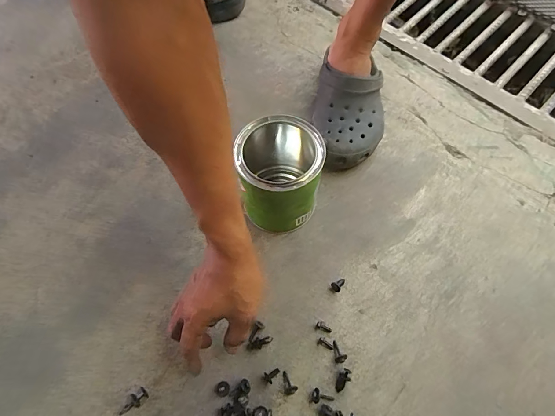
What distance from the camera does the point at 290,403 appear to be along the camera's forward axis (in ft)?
1.296

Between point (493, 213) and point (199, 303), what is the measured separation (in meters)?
0.438

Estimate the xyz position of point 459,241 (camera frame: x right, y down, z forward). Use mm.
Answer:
(259, 47, 472)

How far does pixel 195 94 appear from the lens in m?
0.244

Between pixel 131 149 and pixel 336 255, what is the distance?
378mm

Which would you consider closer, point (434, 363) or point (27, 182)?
point (434, 363)

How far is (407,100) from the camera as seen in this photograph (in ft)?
2.004

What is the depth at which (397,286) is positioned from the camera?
17.72 inches

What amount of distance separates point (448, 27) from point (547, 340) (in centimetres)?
65.6

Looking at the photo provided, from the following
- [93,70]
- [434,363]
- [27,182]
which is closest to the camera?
[434,363]

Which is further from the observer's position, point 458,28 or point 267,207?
point 458,28

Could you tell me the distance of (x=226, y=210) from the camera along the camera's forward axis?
0.314 metres

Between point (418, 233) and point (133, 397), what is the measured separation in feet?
1.405

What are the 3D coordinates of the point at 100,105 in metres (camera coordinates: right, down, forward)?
(-0.324, -0.187, 0.606)

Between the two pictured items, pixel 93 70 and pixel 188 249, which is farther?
pixel 93 70

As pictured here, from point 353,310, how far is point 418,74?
49.6 centimetres

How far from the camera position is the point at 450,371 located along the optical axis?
16.00 inches

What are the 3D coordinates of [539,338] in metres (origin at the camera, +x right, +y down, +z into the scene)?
(0.326, 0.162, 0.414)

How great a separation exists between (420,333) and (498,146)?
0.356 meters

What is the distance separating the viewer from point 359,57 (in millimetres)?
509

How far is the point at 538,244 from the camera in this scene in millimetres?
469

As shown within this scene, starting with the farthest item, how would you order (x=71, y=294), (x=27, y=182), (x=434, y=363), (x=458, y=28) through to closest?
(x=458, y=28), (x=27, y=182), (x=71, y=294), (x=434, y=363)

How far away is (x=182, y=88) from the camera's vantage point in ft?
0.775
